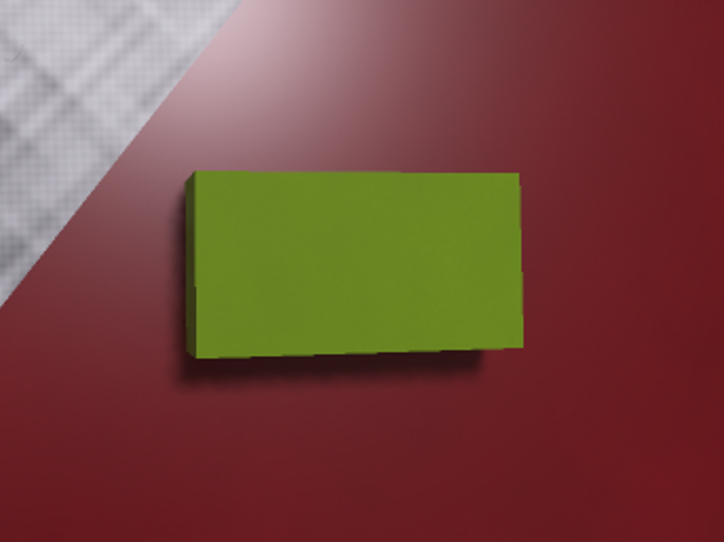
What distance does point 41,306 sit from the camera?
0.211m

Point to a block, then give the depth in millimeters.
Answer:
(351, 262), 204 millimeters

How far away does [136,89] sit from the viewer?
0.216m

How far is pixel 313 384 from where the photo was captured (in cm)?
22.4

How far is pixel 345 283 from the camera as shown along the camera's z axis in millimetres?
204

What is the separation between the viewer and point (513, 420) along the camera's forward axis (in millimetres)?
234

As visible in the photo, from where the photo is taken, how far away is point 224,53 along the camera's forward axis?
0.723ft

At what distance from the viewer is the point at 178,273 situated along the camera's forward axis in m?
0.218
